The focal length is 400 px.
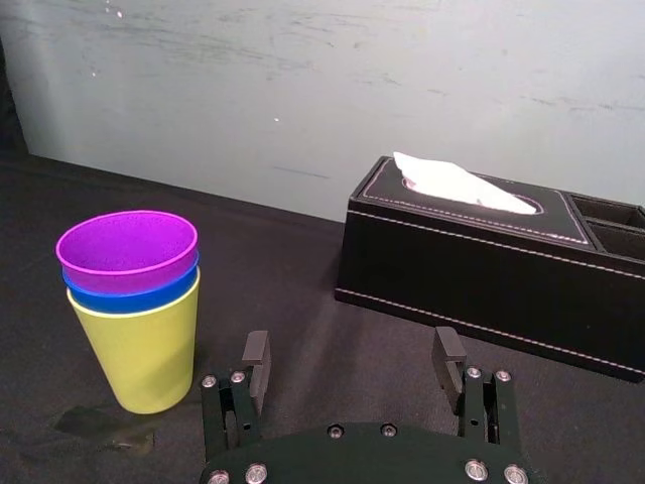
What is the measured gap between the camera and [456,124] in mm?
624

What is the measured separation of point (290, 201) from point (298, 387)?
553 millimetres

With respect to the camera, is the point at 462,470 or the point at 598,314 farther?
the point at 598,314

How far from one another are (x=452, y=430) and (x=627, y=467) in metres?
0.10

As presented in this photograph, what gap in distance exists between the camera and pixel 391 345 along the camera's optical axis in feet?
0.99

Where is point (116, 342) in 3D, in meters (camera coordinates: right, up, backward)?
(-0.100, -0.045, -0.188)

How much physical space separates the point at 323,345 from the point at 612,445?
0.19 meters

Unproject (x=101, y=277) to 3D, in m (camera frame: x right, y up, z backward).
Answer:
(-0.097, -0.013, -0.170)

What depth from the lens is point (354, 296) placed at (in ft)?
1.10

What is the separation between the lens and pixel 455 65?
58.7 centimetres

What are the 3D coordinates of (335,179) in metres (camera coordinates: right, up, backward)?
(0.016, 0.125, -0.728)

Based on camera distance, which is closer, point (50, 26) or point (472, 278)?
point (472, 278)

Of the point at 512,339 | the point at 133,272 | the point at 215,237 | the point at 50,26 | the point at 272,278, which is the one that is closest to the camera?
the point at 133,272

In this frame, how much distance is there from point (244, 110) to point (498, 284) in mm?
586

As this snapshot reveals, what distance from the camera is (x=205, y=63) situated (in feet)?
2.32

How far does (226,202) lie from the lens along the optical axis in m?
0.49

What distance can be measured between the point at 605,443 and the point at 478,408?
0.543 ft

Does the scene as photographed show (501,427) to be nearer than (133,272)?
Yes

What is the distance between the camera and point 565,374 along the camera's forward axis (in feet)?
0.96

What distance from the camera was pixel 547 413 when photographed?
0.26m

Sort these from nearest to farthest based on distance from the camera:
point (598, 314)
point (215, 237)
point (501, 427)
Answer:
point (501, 427) < point (598, 314) < point (215, 237)

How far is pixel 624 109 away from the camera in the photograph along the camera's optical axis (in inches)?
21.55

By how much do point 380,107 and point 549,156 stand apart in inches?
10.73
